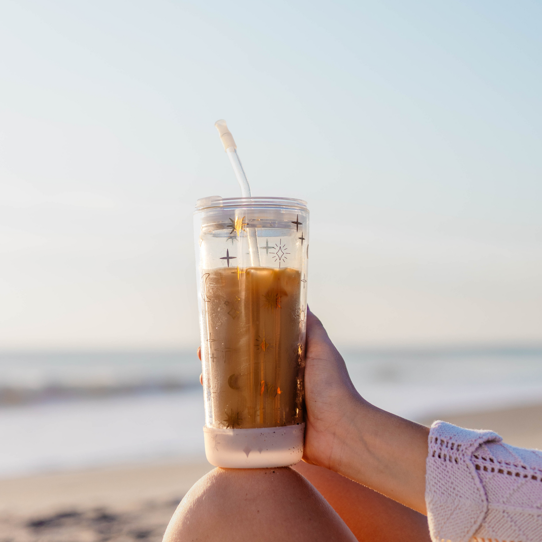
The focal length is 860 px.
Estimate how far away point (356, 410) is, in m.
0.53
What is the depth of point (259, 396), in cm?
54.4
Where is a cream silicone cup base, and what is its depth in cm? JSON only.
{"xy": [254, 447], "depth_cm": 53.6}
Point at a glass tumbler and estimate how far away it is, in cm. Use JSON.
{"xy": [252, 328], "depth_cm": 54.6}
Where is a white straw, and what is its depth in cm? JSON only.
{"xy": [241, 183], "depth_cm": 57.7}
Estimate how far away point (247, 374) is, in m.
0.54
